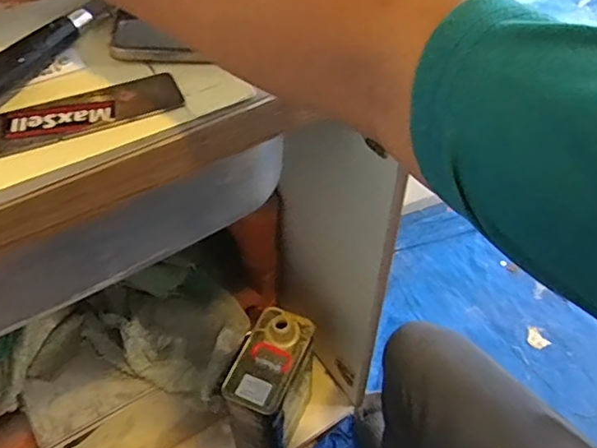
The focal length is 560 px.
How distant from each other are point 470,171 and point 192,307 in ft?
2.309

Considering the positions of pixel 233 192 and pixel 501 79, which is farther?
pixel 233 192

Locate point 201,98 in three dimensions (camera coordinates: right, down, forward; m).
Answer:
(-0.071, -0.092, 0.414)

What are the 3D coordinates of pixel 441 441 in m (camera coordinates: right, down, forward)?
(0.153, 0.233, 0.601)

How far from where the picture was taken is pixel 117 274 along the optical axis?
49.8cm

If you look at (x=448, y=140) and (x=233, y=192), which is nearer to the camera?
(x=448, y=140)

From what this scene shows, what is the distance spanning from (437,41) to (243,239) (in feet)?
2.331

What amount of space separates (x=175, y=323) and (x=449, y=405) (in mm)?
424

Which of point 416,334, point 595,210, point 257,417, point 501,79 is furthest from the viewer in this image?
point 257,417

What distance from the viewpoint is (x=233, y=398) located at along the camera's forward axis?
811mm

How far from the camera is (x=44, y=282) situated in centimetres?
46.3

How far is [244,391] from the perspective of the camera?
820 millimetres

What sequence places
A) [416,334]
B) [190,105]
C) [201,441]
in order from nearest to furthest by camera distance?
[190,105]
[416,334]
[201,441]

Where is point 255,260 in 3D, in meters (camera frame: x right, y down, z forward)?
(-0.073, 0.062, 0.954)

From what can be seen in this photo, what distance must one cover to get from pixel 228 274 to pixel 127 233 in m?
0.493

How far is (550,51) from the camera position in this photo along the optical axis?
0.227 meters

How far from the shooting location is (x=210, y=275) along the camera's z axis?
0.932 meters

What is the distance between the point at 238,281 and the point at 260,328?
108 millimetres

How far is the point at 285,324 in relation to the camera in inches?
34.38

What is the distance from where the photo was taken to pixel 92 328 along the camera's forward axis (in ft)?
2.752

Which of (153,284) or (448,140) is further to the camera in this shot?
(153,284)

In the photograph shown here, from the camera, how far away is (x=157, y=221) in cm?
47.5

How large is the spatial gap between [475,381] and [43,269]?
456 millimetres
